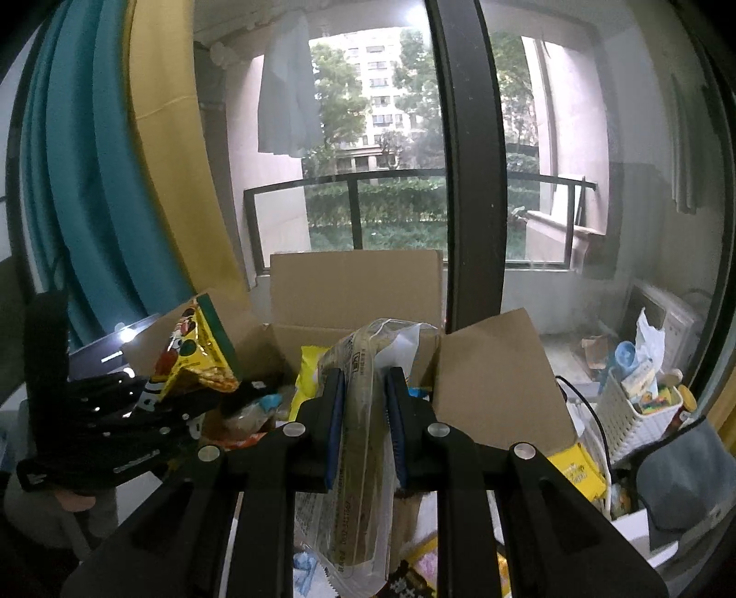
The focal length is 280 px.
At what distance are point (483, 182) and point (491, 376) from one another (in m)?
0.223

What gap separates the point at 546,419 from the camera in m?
0.161

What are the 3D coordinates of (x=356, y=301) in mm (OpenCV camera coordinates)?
(-10, 1, 395)

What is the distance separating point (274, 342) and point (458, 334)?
0.284 metres

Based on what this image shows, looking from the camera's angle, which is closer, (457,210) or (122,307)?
(457,210)

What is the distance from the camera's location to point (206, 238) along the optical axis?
35.9 cm

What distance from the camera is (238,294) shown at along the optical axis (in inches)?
16.55

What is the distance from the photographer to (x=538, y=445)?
0.480 feet

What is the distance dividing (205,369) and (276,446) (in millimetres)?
140

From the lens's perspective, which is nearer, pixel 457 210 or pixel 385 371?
pixel 385 371

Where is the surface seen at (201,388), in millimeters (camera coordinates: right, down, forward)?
(-126, 69, 187)

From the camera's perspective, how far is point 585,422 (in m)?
0.281

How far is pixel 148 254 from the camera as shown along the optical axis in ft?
1.059

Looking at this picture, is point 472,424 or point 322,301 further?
point 322,301

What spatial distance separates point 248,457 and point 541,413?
0.644ft

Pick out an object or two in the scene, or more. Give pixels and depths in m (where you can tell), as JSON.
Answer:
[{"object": "window", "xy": [368, 138]}, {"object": "open box", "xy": [354, 285], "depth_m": 0.393}, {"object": "clear pack", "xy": [364, 460]}]

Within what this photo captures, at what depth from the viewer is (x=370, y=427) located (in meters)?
0.103

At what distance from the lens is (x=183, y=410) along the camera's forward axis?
157mm
